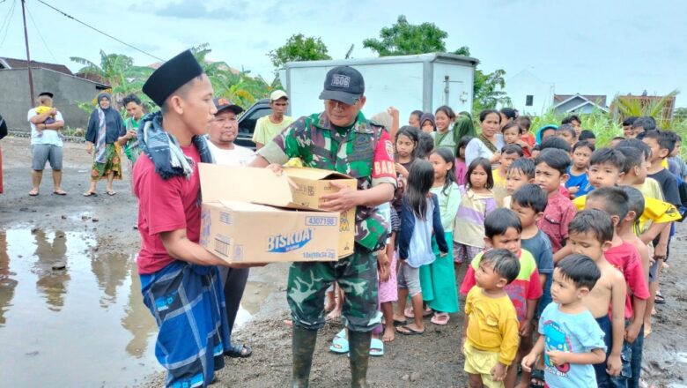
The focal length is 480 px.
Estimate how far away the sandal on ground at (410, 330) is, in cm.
402.3
